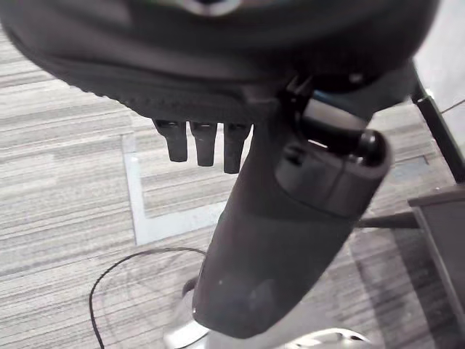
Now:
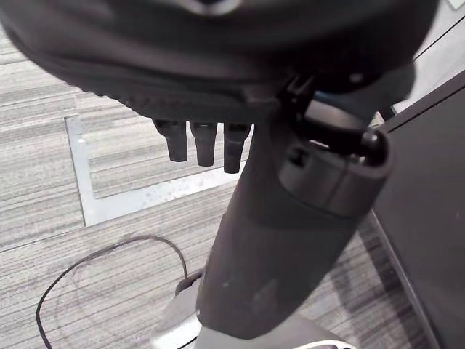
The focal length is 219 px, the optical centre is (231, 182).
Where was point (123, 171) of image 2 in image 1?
moved
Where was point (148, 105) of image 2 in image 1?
on the gripper
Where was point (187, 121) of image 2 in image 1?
on the gripper
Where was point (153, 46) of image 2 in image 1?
on the gripper
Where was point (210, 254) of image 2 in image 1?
moved
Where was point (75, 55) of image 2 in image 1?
on the gripper
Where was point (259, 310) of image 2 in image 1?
on the gripper
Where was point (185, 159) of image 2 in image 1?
moved
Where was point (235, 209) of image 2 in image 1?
on the gripper
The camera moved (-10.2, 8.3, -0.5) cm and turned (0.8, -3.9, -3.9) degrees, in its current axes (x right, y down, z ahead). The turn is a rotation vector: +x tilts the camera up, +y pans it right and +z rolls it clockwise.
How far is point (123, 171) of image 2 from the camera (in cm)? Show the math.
Same point in image 1: it moved, so can't triangulate
Estimated depth ≈ 5.5 cm
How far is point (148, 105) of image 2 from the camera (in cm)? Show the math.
Same point in image 1: it moves with the camera, so can't triangulate
Estimated depth ≈ 5.5 cm
